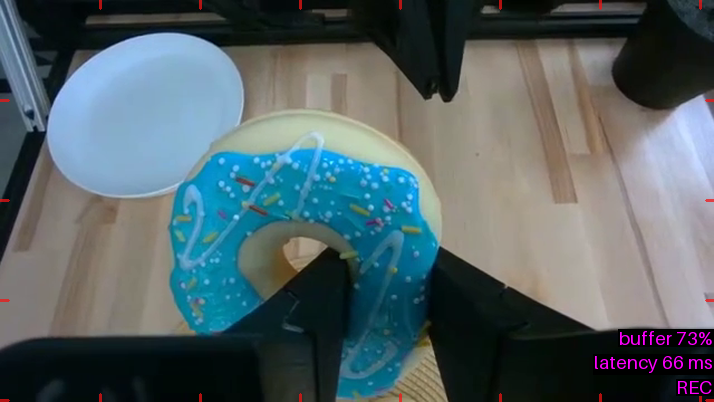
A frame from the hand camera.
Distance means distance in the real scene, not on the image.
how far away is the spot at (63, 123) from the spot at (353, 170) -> 408 millimetres
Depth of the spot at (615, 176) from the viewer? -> 350 millimetres
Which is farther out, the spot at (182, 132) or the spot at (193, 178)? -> the spot at (182, 132)
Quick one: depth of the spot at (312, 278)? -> 80 millimetres
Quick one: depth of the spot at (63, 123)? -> 360 millimetres
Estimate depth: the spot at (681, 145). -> 361 millimetres
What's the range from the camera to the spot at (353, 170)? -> 83 millimetres
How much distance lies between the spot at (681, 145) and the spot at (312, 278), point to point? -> 443 millimetres
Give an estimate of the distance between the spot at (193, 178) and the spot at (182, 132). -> 316 millimetres
